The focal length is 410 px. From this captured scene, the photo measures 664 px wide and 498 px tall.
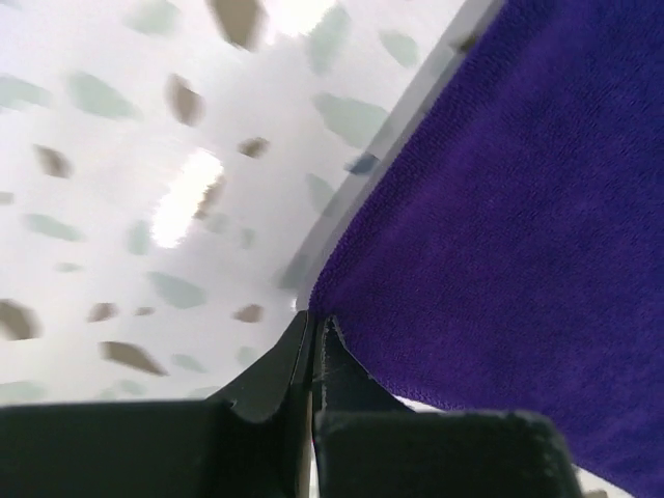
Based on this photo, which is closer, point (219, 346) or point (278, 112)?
point (278, 112)

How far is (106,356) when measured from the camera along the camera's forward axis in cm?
16.3

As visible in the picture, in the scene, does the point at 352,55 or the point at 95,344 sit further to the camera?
the point at 95,344

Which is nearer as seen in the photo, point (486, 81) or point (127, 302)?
point (486, 81)

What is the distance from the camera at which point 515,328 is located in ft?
0.565

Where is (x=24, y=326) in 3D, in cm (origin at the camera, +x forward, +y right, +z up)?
(15.4, -12.1, -2.9)

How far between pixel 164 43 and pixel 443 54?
0.087 meters

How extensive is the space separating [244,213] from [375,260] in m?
0.051

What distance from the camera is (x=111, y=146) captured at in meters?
0.131

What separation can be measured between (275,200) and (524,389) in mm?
143

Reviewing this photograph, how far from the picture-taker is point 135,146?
13.2cm

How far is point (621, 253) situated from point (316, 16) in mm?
146

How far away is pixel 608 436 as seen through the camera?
202 mm

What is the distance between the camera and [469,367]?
0.587ft

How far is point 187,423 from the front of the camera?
0.032 m

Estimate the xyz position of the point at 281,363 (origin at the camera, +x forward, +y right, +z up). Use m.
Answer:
(0.094, -0.013, -0.026)

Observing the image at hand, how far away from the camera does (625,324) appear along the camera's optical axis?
17.6cm
